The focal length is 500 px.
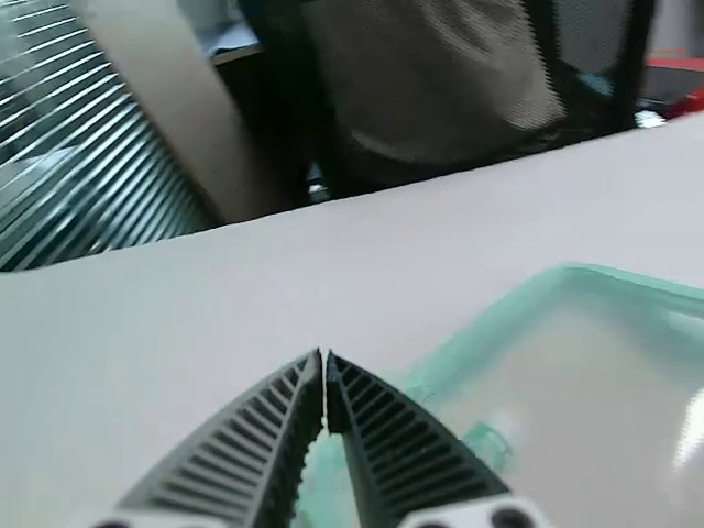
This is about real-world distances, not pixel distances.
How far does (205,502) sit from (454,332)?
22.4 cm

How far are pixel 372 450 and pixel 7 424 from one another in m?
0.35

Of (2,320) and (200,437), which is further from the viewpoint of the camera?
(2,320)

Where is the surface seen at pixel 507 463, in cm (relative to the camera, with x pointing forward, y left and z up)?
(22.0, -6.8, -8.7)

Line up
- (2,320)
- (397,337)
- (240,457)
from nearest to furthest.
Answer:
(240,457), (397,337), (2,320)

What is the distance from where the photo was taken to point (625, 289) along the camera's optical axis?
0.884 feet

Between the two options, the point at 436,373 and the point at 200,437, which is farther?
the point at 436,373

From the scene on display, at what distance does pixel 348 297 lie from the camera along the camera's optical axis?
0.34 metres

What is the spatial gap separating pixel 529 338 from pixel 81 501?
0.854ft

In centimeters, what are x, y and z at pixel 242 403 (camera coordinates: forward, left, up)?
(10.3, 2.3, -2.8)

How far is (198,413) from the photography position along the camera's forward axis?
291mm

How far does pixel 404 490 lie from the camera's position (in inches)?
3.36

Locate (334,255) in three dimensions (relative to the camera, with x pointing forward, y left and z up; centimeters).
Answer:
(38.7, 1.5, 0.9)

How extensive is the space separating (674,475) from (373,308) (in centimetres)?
18.3

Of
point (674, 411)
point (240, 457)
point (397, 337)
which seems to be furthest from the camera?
point (397, 337)

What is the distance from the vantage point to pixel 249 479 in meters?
0.09

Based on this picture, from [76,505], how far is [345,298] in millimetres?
196

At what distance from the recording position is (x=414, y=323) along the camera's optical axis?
0.998ft

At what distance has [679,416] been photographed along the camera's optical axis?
0.698 ft

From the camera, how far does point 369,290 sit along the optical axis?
1.123ft

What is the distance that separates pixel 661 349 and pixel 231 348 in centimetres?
25.0

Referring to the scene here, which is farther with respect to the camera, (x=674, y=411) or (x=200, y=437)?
(x=674, y=411)

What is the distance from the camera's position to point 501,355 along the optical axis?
0.872ft
